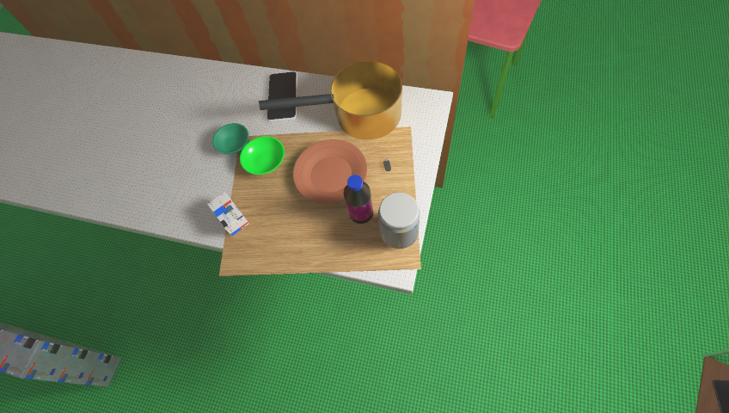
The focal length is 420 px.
i need the depth for the pot @ (358, 97) 109.1 cm.
What's the camera depth reading for the plate @ (327, 169)? 100.0 cm.
depth from camera for the bowl @ (262, 155) 103.5 cm.
Work out how far the box @ (228, 213) is from the pot @ (358, 97). 44.5 cm.
